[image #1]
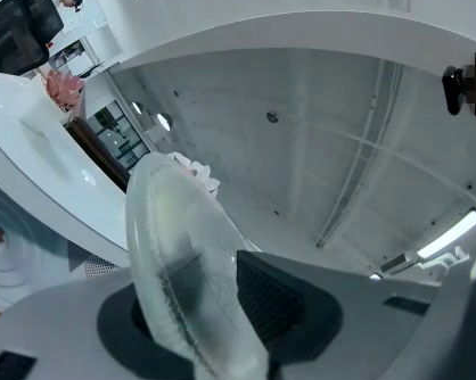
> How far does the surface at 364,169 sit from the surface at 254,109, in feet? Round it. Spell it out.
Six feet
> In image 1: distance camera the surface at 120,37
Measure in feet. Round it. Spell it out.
Eight feet
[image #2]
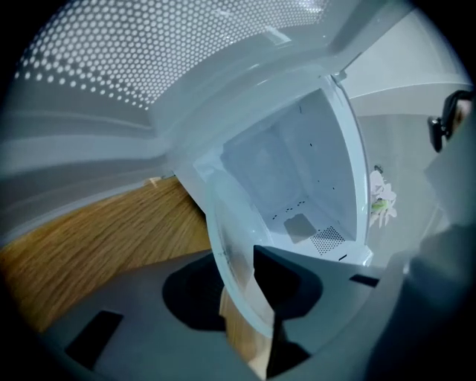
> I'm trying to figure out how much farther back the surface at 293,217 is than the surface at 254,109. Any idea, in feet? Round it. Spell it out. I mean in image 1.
Five feet
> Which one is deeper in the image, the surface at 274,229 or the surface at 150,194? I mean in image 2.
The surface at 274,229
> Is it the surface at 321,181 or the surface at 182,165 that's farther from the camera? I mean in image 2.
The surface at 321,181
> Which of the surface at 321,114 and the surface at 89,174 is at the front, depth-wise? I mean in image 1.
The surface at 89,174
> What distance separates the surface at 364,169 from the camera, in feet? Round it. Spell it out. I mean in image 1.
Seven feet
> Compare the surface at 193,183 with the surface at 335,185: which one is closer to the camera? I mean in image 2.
The surface at 193,183
